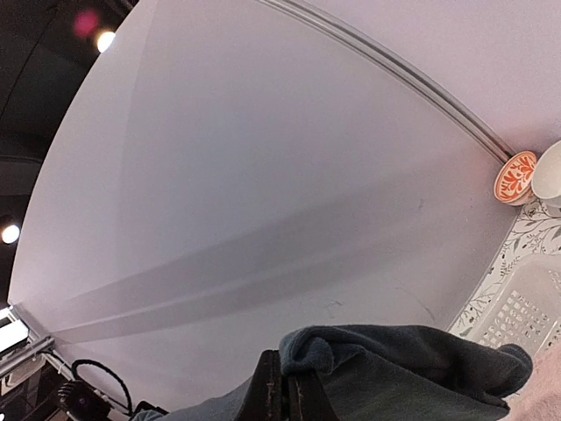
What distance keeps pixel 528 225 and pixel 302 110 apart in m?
0.473

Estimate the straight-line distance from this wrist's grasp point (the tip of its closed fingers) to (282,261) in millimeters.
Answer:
459

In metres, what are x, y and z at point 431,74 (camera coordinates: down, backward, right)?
(-0.250, -0.472, 0.278)

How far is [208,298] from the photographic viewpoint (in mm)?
563

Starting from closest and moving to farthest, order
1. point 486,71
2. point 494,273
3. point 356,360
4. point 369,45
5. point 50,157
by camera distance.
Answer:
point 356,360 → point 486,71 → point 494,273 → point 369,45 → point 50,157

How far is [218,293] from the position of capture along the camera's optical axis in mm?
561

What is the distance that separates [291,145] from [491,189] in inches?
16.72

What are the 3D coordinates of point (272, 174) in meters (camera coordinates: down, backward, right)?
(-0.063, -0.541, -0.018)

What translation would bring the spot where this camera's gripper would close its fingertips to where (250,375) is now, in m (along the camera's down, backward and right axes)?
(0.303, -0.476, -0.070)

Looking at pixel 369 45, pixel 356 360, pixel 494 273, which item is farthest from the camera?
pixel 369 45

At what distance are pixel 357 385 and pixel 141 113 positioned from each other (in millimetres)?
602

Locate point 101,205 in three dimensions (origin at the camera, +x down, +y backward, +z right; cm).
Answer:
(-0.7, -55.9, -38.7)

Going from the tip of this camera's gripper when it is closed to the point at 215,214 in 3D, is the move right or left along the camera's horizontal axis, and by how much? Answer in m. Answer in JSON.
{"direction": "left", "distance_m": 0.127}

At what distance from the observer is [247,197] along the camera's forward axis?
1.791 feet

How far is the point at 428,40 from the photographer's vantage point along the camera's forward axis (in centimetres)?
39.4

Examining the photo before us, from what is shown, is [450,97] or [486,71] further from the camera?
[450,97]

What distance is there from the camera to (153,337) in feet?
1.888

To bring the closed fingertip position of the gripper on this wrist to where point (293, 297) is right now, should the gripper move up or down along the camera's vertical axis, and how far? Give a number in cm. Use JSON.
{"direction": "down", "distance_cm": 11.7}

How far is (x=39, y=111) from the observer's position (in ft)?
6.602

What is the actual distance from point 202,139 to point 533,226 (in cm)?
63.2

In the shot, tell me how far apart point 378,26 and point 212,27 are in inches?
12.87

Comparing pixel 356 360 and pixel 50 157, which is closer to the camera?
pixel 356 360

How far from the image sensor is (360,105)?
522 millimetres

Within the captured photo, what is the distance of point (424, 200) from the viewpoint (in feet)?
1.734

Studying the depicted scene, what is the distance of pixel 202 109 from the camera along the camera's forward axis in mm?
538

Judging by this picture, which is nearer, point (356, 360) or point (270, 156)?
point (356, 360)

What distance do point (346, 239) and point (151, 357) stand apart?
0.505 meters
